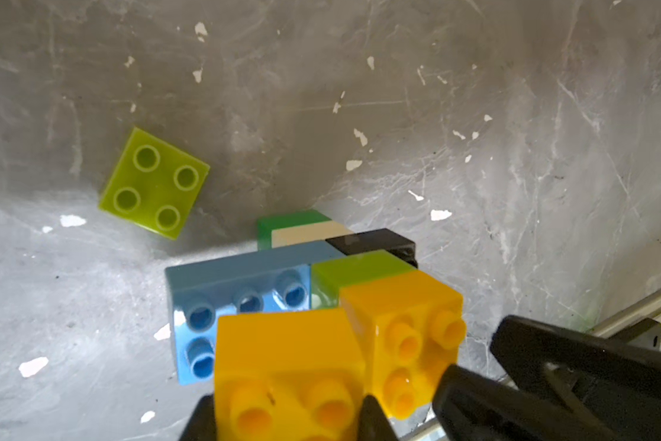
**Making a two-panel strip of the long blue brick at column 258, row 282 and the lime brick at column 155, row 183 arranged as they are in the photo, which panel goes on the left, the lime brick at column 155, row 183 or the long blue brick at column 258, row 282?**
the lime brick

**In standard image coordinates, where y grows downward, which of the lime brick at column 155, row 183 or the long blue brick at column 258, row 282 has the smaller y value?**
the lime brick

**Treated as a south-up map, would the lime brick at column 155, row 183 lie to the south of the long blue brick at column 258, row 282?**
yes

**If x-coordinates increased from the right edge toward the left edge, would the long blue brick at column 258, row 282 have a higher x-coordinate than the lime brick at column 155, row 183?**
no

